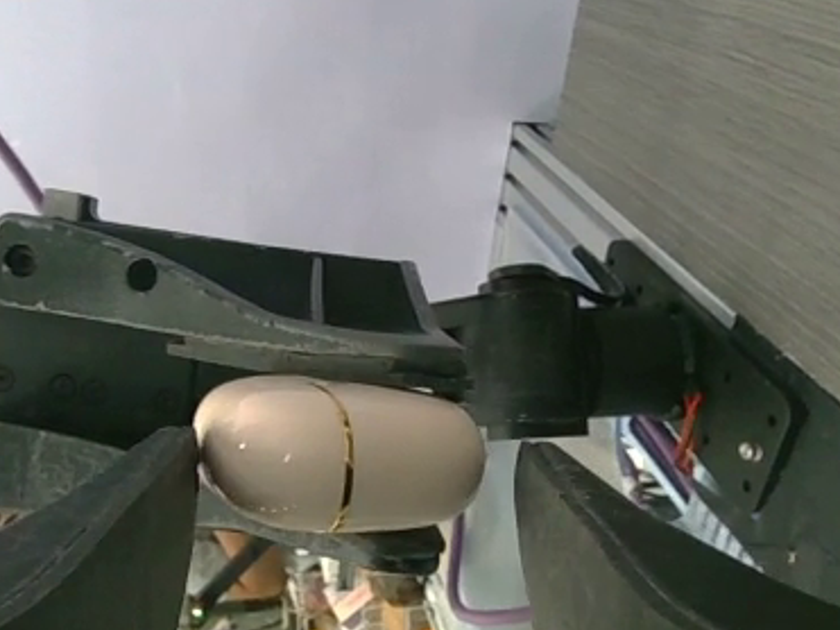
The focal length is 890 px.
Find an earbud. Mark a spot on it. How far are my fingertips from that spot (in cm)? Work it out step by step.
Where the fingertips would meet: pixel (353, 453), depth: about 14.9 cm
Earbud: pixel (309, 454), depth: about 13.6 cm
Ahead = object depth - fingertip depth = 13.6 - 14.9 = -1.3 cm
Right of the fingertips: about -0.7 cm
Down from the fingertips: about -0.1 cm
Distance = sqrt(ahead^2 + right^2 + down^2) = sqrt((-1.3)^2 + (-0.7)^2 + (-0.1)^2) = 1.5 cm
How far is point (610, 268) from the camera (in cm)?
57.1
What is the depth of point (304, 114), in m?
0.71
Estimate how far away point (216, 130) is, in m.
0.70
